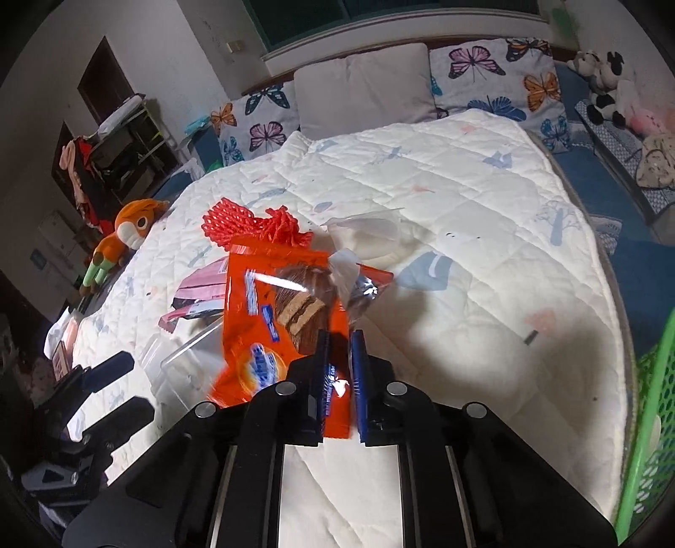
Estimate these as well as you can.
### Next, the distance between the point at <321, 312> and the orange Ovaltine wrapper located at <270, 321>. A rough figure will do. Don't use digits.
three centimetres

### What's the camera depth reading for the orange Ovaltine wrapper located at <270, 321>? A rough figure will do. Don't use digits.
fourteen centimetres

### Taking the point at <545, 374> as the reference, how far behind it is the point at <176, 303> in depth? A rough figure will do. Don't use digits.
eleven centimetres

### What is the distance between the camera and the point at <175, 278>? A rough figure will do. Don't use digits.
thirty-three centimetres

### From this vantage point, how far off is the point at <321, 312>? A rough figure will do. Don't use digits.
thirteen centimetres

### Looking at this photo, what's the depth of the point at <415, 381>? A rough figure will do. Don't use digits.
fifteen centimetres

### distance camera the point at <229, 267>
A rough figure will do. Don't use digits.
fourteen centimetres

